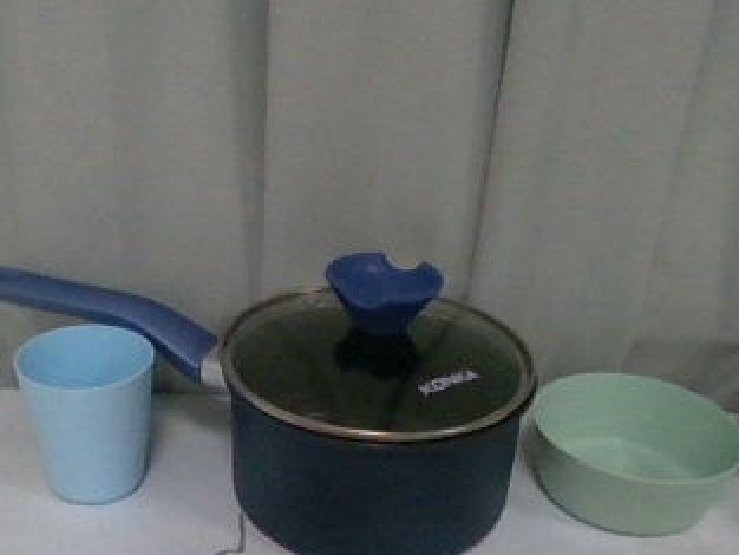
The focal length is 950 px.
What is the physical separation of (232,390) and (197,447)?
11.3cm

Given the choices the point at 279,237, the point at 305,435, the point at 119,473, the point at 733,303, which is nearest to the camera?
the point at 305,435

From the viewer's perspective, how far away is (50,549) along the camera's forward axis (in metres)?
0.484

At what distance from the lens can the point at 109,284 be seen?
1.891 ft

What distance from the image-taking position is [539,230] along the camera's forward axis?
0.575 meters

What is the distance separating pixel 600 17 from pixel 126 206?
0.276 metres

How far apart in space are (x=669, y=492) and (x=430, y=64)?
0.262 m

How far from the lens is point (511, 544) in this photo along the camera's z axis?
52.2 cm

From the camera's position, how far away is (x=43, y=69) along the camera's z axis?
510 mm

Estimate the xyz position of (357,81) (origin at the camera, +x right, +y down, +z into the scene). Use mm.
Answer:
(-8, -104, 531)

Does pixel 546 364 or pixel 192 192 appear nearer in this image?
pixel 192 192

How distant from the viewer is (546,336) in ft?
2.018

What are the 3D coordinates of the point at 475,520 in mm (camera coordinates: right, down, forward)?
(57, 130, 500)

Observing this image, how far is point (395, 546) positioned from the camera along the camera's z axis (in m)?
0.482

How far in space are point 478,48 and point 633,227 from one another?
143 millimetres

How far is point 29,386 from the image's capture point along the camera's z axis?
0.479 m

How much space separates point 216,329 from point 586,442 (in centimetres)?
24.7

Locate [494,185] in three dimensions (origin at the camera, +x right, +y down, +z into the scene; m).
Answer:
(0.070, -0.051, 0.561)

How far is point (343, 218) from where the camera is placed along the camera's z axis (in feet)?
1.867

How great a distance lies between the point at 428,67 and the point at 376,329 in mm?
145

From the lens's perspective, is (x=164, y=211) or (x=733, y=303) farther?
(x=733, y=303)

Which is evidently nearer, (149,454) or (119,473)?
(119,473)

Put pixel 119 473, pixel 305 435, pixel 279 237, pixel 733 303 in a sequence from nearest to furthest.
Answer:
pixel 305 435 → pixel 119 473 → pixel 279 237 → pixel 733 303
